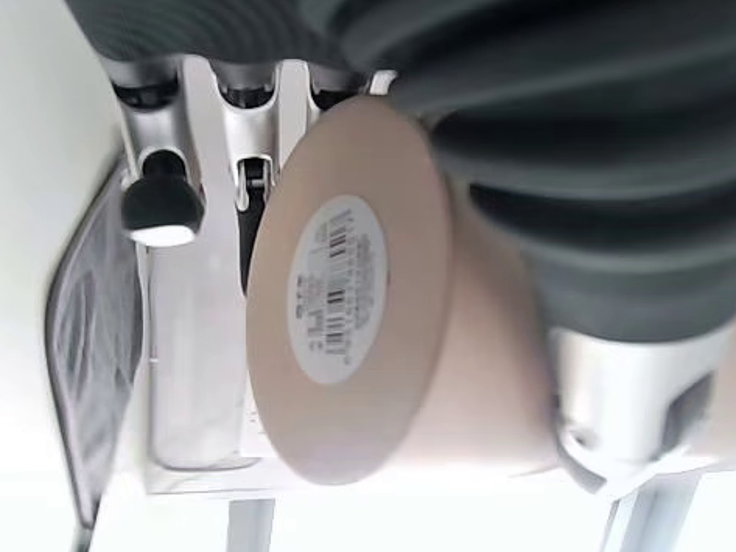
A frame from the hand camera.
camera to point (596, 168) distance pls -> roughly 58 mm
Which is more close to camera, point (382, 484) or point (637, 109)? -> point (637, 109)
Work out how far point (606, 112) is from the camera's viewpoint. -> roughly 58 mm
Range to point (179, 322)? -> roughly 704 mm
